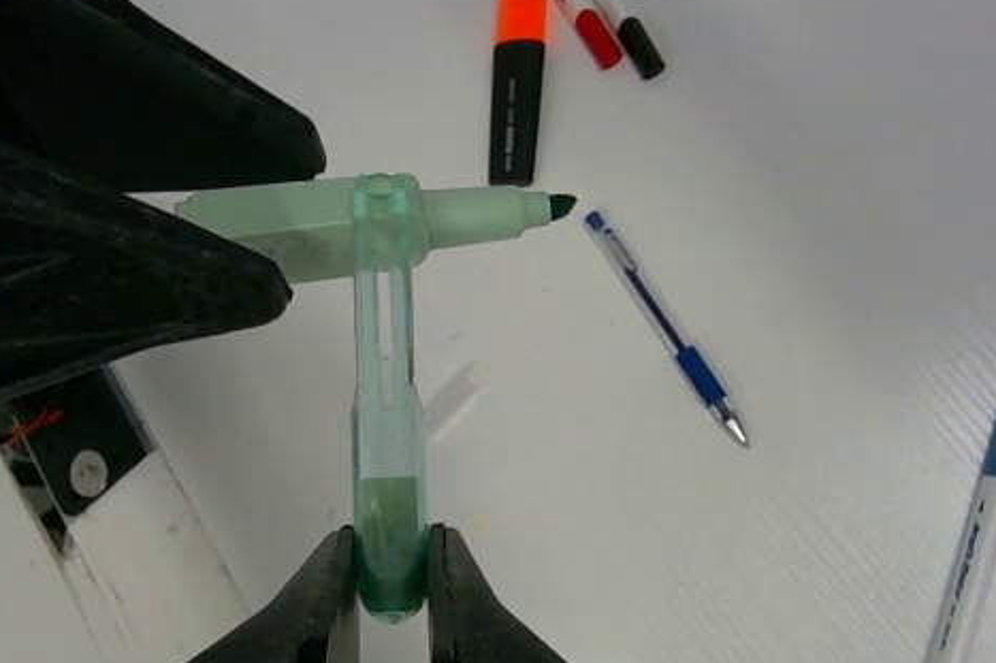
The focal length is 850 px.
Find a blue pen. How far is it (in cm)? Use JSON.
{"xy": [600, 227], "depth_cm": 41.7}
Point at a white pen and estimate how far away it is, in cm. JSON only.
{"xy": [984, 534], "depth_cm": 34.0}
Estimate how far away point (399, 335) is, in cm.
16.6
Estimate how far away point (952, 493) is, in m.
0.35
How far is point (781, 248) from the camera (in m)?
0.39
